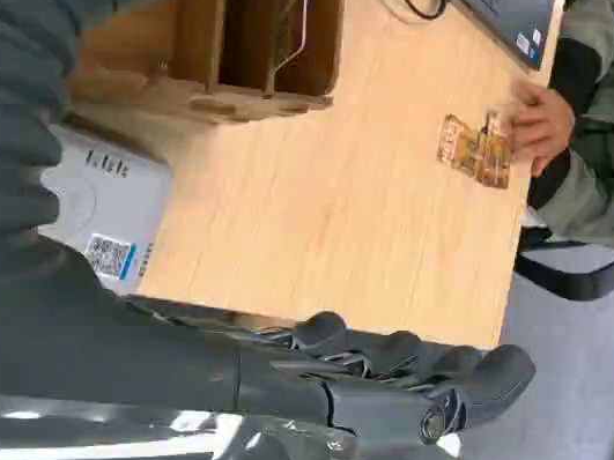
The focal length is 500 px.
Question: Which is the more distant of the spot at (445, 259) and the spot at (356, 155)?
A) the spot at (445, 259)
B) the spot at (356, 155)
Answer: A

Question: which is deeper the spot at (475, 87) or the spot at (348, 171)
A) the spot at (348, 171)
B) the spot at (475, 87)
Answer: B

Question: Where along the depth axis is the spot at (525, 149), counting from the camera?
A) 59.1 centimeters
B) 27.2 centimeters
C) 40.1 centimeters
Answer: A

Question: Could you estimate how far the spot at (191, 221) is from the camera?
A) 116.8 centimeters
B) 35.4 centimeters
C) 64.3 centimeters
Answer: B

Question: Range to the spot at (221, 289)?
A) 37.2 centimeters
B) 9.8 centimeters
C) 19.1 centimeters
D) 72.5 centimeters
Answer: A

